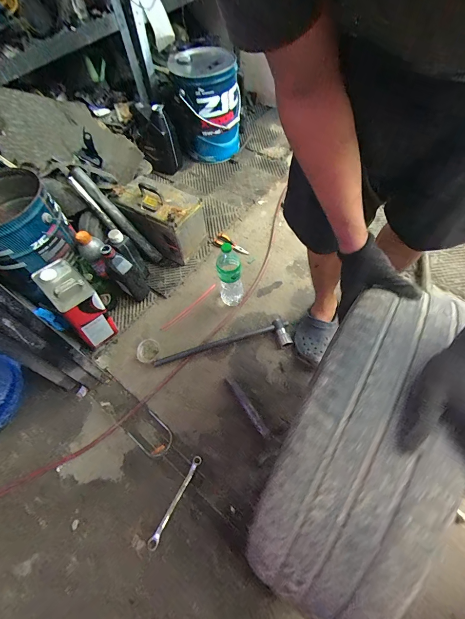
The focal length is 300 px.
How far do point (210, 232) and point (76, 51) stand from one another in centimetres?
76.8

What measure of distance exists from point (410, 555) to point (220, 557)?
0.566m

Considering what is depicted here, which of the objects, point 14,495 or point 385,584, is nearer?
point 385,584

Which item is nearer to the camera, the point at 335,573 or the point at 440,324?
the point at 335,573

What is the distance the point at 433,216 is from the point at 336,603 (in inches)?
21.99

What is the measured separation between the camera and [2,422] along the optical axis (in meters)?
0.832

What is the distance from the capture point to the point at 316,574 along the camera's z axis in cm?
34.5

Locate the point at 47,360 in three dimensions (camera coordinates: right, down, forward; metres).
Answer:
(-0.457, 0.127, 0.751)

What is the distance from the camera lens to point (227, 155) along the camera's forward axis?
141.2cm

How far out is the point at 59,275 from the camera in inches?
32.11

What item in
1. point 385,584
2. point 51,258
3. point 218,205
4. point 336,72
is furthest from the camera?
point 218,205

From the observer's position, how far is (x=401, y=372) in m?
0.355

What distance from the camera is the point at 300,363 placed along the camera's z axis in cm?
93.0

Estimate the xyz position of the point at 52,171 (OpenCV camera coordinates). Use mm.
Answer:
(-557, -430, 946)

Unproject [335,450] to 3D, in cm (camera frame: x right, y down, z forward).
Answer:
(11.5, 15.7, 33.9)

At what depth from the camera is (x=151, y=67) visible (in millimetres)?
1173

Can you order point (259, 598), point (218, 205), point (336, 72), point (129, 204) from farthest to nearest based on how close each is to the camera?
point (218, 205) → point (129, 204) → point (259, 598) → point (336, 72)

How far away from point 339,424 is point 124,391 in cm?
74.0

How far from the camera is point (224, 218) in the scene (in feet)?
4.086

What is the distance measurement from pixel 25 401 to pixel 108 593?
0.526 m

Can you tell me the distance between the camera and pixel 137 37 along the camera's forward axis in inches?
43.05

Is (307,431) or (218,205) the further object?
(218,205)

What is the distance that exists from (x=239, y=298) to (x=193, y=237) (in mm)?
285
